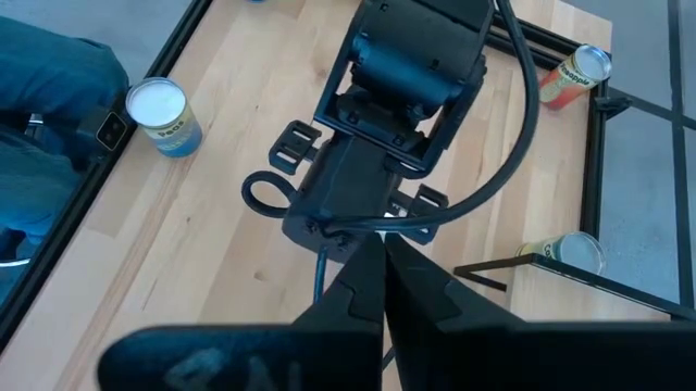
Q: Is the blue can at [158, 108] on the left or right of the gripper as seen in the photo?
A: Left
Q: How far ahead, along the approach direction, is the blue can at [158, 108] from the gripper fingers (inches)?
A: 13.6 inches
